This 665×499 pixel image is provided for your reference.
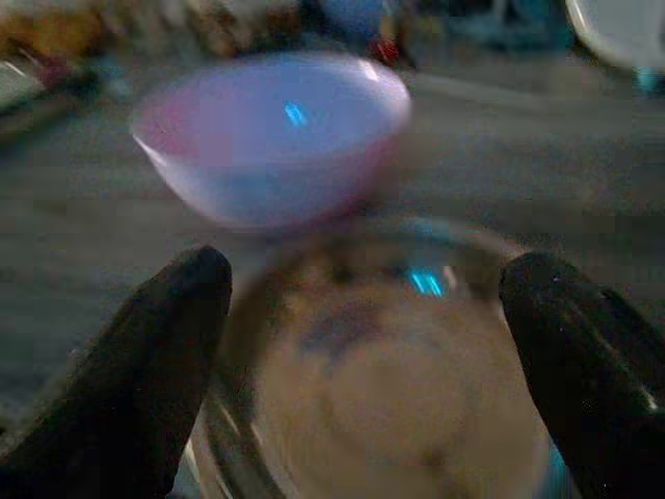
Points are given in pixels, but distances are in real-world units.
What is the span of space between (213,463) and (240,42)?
448mm

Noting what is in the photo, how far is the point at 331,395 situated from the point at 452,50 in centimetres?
40.9

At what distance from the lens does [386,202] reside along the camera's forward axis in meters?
0.241

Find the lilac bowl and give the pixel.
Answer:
(270,135)

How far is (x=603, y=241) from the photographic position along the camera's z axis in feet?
0.673

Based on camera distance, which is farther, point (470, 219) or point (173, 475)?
point (470, 219)

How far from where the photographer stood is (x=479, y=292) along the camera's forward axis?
16.7cm

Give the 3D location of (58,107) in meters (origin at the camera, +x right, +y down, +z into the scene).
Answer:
(-0.257, -0.127, 0.395)

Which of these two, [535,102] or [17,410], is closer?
[17,410]

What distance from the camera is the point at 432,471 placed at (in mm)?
132

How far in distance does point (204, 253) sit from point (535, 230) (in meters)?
0.181

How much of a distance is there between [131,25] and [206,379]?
23.43 inches

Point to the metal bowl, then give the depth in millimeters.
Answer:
(386, 365), 160 millimeters

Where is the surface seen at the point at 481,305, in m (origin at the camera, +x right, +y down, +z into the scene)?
(0.059, 0.024, 0.165)

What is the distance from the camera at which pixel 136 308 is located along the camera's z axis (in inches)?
2.77

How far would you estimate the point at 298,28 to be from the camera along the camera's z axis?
49.2cm

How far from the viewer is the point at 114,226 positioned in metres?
0.250

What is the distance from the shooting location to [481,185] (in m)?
0.250

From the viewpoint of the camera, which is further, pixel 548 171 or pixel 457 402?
pixel 548 171
